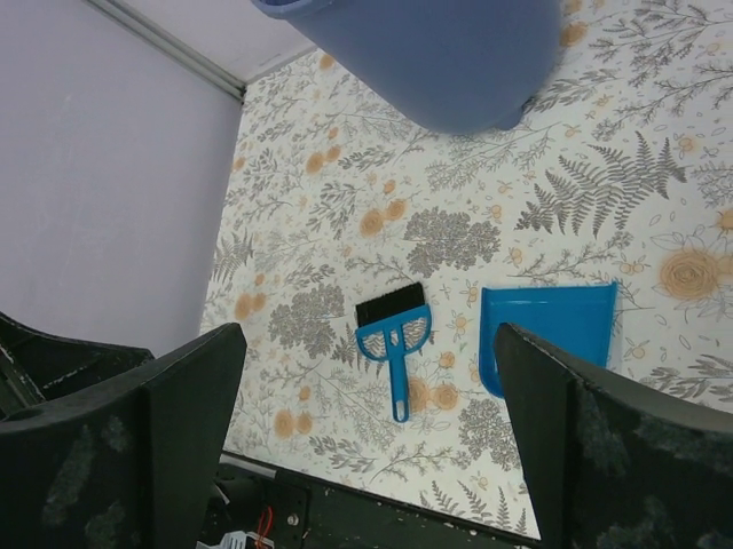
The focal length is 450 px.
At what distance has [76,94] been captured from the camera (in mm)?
738

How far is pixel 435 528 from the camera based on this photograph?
45.2 centimetres

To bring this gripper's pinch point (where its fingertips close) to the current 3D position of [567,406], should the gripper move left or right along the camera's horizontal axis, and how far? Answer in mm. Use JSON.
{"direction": "right", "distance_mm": 44}

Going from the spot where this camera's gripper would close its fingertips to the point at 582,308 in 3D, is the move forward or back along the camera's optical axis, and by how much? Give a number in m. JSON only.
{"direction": "forward", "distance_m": 0.269}

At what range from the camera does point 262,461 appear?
0.63 meters

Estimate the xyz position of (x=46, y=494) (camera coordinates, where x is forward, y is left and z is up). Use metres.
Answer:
(0.061, 0.045, -0.030)

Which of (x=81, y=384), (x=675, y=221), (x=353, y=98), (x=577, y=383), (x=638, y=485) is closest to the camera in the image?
(x=638, y=485)

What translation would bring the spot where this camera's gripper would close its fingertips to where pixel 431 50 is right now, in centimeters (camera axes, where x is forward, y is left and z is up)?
(24.5, -5.5, 22.1)

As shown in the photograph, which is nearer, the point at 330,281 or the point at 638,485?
the point at 638,485

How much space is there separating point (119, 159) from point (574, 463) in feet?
2.90

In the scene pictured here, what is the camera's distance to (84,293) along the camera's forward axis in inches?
28.79

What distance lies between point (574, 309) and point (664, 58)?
0.26 m

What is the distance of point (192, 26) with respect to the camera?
831 millimetres

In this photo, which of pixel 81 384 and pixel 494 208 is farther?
pixel 494 208

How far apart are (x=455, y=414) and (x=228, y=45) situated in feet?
2.65

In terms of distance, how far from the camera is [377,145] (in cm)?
64.8

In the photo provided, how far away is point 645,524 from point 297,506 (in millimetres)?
567

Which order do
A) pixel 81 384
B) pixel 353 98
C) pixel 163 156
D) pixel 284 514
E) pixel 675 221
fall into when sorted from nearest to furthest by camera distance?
pixel 81 384, pixel 675 221, pixel 284 514, pixel 353 98, pixel 163 156

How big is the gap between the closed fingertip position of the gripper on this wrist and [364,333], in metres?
0.42

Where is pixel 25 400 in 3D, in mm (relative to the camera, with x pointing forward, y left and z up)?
(306, 238, -84)

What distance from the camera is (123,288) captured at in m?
0.78

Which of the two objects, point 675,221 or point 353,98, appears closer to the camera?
point 675,221

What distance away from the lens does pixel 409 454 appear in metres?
0.49

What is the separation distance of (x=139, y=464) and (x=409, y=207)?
52.1cm

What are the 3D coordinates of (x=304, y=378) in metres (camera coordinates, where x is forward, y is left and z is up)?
(0.619, 0.092, -0.136)

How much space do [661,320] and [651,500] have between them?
0.37m

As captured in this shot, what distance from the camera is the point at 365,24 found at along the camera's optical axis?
360mm
